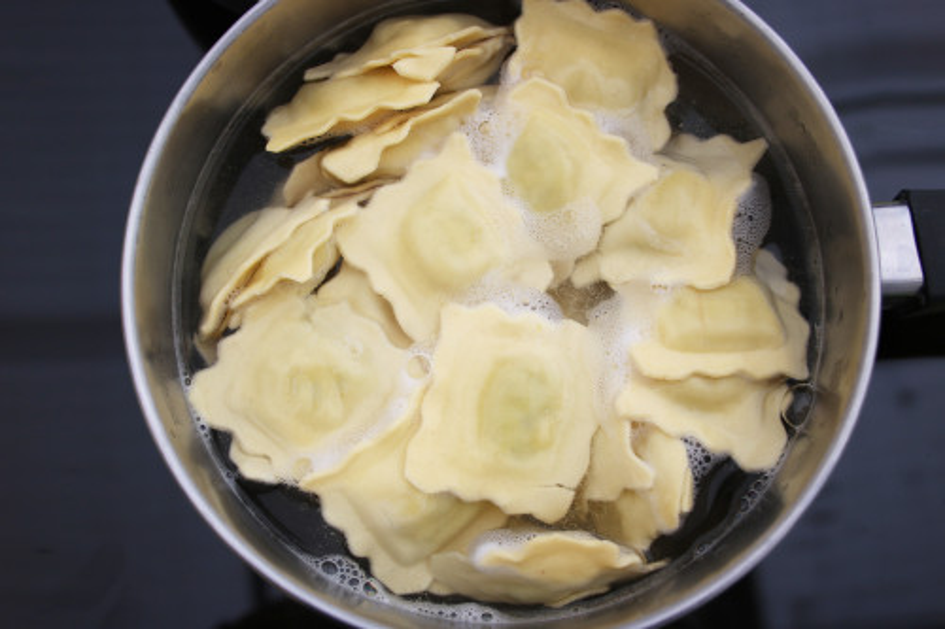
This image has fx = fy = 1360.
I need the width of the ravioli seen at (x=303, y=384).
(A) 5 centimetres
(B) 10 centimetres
A
